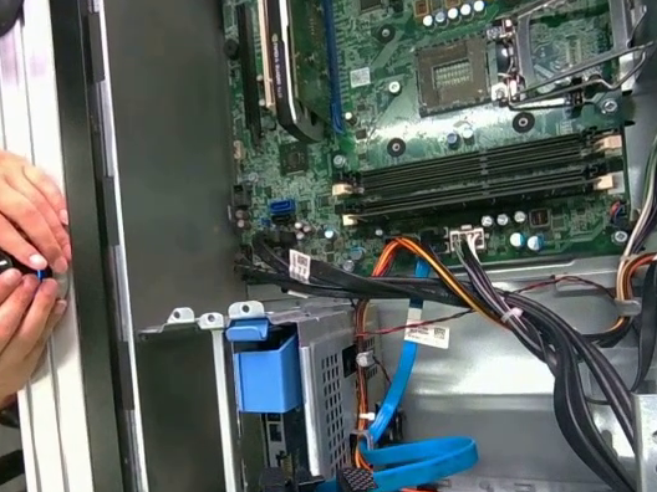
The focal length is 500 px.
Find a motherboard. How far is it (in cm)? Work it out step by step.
Location: (437, 121)
Edge pixels: (234, 135), (622, 135)
Size in pixels = 622 - 234 = 388 px
Actual size: about 24.4 cm
Distance from the camera = focal length * actual size / size in pixels = 500 * 24.4 / 388 = 31.4 cm
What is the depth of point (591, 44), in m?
0.27
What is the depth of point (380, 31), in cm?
32.1
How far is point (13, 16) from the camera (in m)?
0.49
